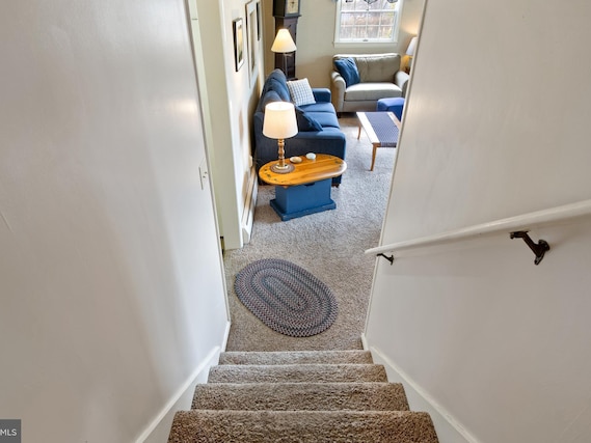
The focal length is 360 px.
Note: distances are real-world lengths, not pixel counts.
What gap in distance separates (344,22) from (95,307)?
271 inches

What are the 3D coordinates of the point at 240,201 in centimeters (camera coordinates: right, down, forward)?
(-50, -18, 319)

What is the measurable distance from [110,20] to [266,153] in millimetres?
3290

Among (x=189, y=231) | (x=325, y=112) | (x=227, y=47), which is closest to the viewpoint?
(x=189, y=231)

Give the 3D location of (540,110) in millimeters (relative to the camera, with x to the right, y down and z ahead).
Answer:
(496, -225, 744)

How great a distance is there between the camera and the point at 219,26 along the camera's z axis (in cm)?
232

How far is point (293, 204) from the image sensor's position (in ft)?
12.1

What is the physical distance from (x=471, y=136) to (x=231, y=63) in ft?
7.47

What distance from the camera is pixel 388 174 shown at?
4.56 metres

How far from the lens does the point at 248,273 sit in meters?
2.99

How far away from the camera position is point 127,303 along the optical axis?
3.07ft

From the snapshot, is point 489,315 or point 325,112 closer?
point 489,315

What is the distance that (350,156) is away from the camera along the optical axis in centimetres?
503

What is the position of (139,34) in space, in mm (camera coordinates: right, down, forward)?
(-426, -511, 959)

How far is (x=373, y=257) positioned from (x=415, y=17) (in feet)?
16.9

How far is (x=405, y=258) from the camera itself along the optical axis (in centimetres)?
156

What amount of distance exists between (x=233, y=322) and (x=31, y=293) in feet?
6.81

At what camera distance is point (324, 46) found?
649 centimetres

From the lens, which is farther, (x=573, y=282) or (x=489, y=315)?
(x=489, y=315)

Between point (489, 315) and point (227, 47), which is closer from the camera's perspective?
point (489, 315)

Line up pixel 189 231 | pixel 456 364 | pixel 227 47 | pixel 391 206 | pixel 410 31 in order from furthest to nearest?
1. pixel 410 31
2. pixel 227 47
3. pixel 391 206
4. pixel 189 231
5. pixel 456 364

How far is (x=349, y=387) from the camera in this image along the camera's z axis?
161 centimetres

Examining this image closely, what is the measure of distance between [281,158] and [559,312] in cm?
306
